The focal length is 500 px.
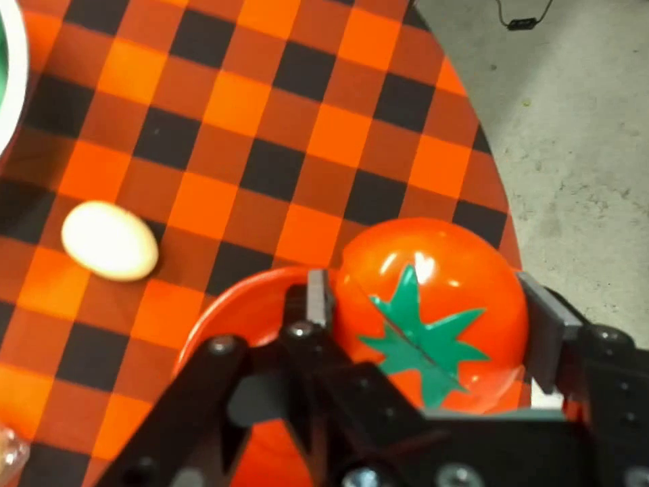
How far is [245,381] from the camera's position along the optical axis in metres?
0.112

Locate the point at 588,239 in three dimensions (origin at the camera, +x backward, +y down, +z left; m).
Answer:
(-1.178, -0.010, -0.625)

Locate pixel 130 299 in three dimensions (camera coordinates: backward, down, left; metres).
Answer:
(-0.352, 0.040, 0.138)

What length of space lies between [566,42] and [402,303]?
4.358 ft

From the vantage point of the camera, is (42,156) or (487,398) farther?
(42,156)

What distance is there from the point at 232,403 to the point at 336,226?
0.266 m

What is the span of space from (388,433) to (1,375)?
1.148 feet

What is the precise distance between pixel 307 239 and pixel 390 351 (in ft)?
0.749

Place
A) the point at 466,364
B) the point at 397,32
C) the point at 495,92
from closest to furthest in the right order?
the point at 466,364, the point at 397,32, the point at 495,92

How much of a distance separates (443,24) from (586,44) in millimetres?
364

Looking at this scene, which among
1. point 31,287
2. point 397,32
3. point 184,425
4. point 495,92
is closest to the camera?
point 184,425

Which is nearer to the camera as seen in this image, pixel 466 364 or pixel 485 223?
pixel 466 364

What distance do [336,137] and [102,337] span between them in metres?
0.222

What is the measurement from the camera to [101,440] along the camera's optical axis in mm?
340

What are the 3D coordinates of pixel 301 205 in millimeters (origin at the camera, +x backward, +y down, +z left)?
(-369, -28, 17)

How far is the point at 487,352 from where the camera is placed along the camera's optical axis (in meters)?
0.141

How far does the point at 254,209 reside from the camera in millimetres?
366

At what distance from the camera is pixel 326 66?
0.382m

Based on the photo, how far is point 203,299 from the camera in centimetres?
35.6

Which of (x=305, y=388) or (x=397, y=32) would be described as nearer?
(x=305, y=388)

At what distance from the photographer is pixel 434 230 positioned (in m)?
0.153

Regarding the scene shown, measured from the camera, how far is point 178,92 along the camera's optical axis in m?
0.371

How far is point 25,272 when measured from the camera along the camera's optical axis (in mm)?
348
